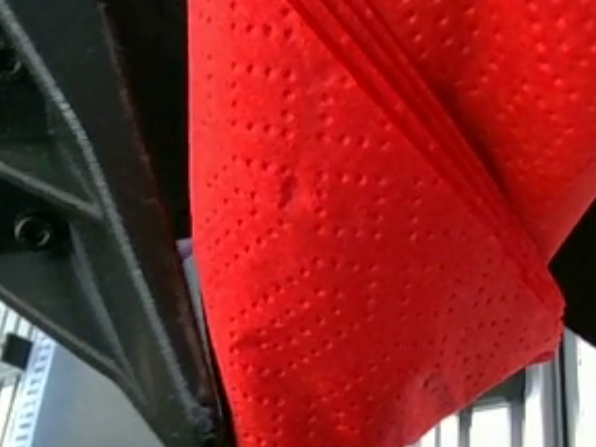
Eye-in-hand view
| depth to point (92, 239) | 11.9 centimetres. |
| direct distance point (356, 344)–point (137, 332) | 3.2 centimetres. |
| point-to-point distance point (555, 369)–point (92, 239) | 32.9 centimetres. |
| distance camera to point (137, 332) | 10.0 centimetres. |
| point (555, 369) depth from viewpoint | 39.8 centimetres. |
